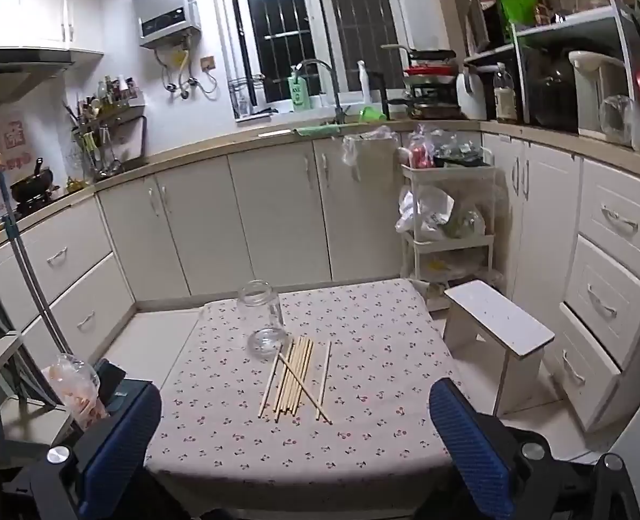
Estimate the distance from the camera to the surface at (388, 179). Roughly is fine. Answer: Roughly 126 centimetres from the viewpoint.
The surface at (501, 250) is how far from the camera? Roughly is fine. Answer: Roughly 124 centimetres from the viewpoint.
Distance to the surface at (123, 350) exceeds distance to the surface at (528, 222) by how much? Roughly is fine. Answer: About 34 centimetres.
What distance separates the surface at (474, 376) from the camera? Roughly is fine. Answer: The camera is 100 centimetres from the surface at (474, 376).
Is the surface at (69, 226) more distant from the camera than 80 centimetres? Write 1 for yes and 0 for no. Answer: 1
